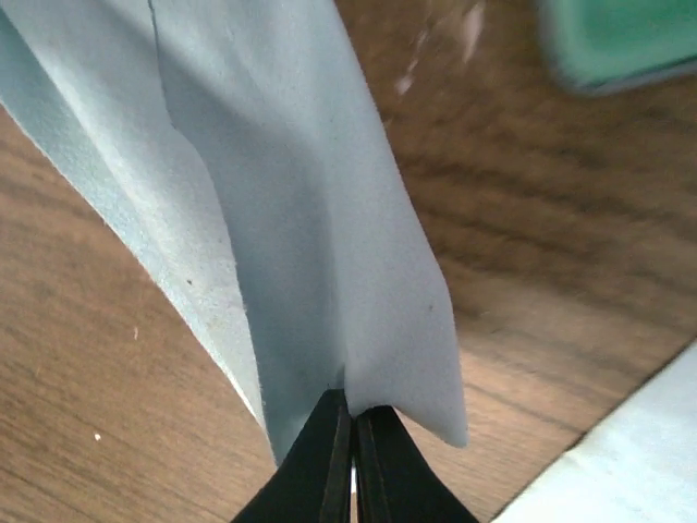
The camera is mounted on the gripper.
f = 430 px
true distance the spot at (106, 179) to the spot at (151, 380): 2.8 in.
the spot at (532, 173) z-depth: 3.9 in.
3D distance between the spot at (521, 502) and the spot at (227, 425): 3.8 in.
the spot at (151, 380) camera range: 5.9 in.
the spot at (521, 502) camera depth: 4.9 in.
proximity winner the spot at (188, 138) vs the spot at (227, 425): The spot at (188, 138).
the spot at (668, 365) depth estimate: 4.0 in.
